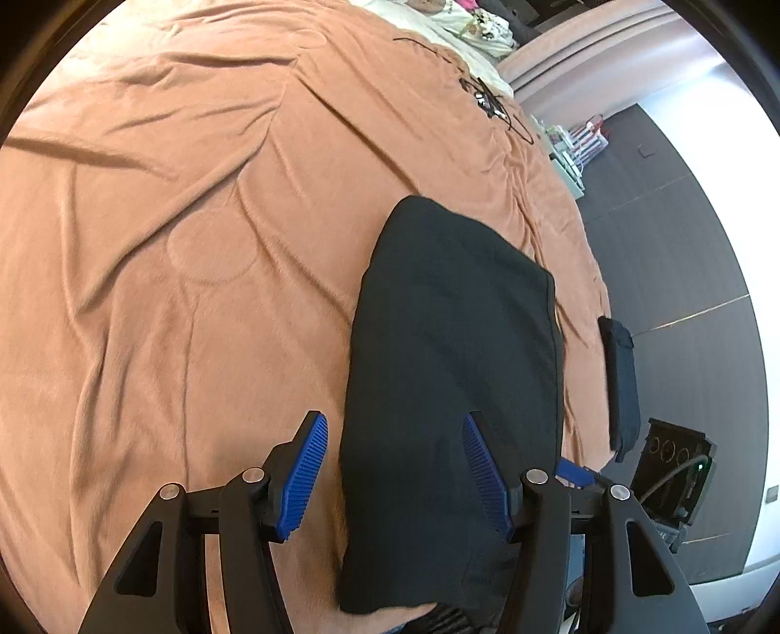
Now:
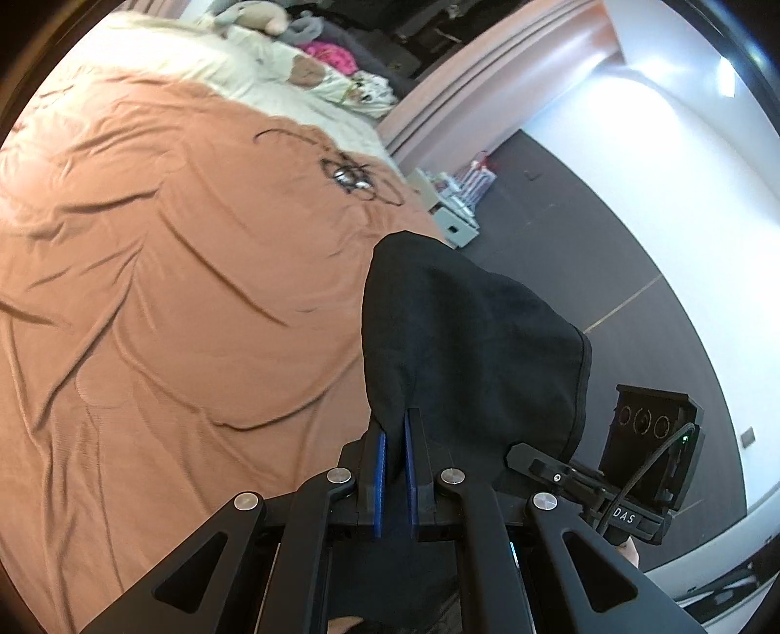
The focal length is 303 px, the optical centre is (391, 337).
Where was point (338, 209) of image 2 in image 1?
[485, 128]
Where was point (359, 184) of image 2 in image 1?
[496, 112]
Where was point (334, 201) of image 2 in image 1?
[481, 119]
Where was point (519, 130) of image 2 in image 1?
[636, 105]
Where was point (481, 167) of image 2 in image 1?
[596, 130]
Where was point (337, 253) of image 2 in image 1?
[487, 170]
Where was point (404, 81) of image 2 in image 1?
[524, 27]
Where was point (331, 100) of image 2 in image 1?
[450, 30]
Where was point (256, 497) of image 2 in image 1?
on the gripper
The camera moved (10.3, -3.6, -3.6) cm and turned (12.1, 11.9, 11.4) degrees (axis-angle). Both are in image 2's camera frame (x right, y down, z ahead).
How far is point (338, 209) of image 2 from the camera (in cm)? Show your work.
Match in image 1: (485, 128)
Lens distortion: too large to triangulate
Depth ≈ 53.9 cm
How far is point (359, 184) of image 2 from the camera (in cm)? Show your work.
Match in image 1: (496, 112)
Lens distortion: too large to triangulate
Depth ≈ 67.6 cm
